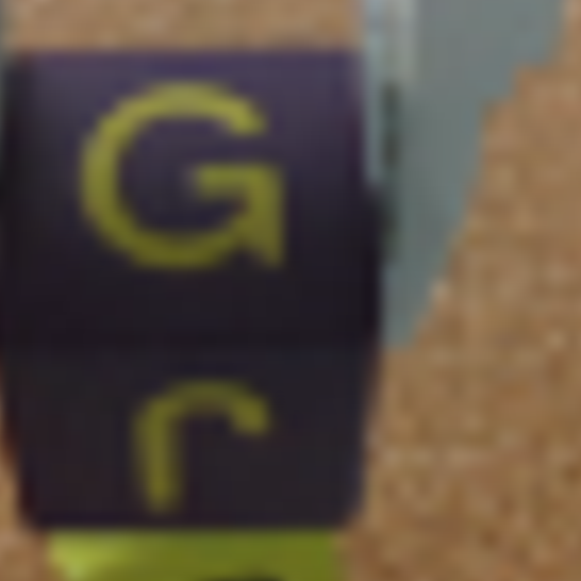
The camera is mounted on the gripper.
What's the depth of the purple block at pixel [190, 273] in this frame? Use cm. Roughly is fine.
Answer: Roughly 18 cm
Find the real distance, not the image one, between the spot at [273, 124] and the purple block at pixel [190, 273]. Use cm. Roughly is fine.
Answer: Roughly 2 cm
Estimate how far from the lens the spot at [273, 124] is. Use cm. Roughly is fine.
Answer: Roughly 19 cm
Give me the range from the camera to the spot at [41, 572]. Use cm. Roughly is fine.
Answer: Roughly 25 cm
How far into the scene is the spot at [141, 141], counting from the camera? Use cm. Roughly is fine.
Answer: Roughly 19 cm
